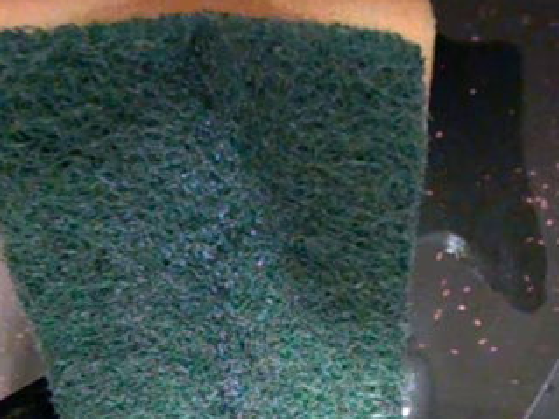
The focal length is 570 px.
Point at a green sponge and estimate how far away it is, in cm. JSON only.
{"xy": [197, 142], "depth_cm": 6.3}
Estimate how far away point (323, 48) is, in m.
0.06
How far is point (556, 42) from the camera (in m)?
0.09
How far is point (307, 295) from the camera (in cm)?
7.3
